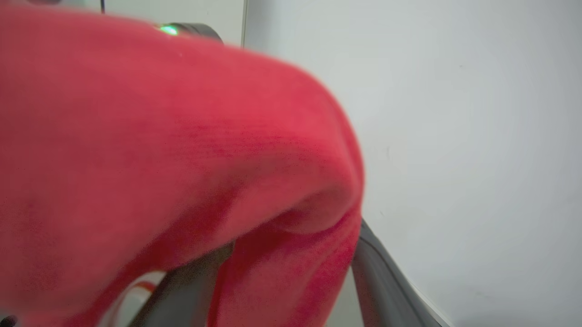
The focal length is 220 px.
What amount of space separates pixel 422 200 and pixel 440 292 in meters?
0.25

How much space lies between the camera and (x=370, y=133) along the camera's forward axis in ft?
2.16

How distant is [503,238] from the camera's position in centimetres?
42.9

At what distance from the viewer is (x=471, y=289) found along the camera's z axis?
50.0 cm

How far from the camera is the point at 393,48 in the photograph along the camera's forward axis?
1.774 ft

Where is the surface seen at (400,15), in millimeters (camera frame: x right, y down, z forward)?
(266, -396, 506)

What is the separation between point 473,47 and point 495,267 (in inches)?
18.00

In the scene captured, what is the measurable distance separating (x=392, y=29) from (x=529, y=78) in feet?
1.03

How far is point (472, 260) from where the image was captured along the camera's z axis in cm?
48.8

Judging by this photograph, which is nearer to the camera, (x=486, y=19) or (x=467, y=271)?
(x=486, y=19)

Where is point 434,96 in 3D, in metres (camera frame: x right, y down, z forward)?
(0.330, -0.191, 0.486)

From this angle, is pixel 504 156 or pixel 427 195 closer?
pixel 504 156

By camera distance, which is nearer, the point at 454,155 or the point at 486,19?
the point at 486,19

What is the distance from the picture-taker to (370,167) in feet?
2.24

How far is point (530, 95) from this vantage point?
1.152ft

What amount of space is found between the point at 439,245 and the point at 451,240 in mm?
36

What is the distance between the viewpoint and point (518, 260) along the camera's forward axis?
1.352 feet

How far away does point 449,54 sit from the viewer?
444 mm

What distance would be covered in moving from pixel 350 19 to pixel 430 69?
298 millimetres

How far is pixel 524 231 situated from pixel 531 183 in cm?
9.7

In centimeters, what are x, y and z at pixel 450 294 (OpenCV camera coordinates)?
(41.8, 29.4, 54.9)

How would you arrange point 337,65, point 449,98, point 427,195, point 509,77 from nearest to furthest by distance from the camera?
point 509,77, point 449,98, point 427,195, point 337,65

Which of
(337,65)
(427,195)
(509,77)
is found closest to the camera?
(509,77)
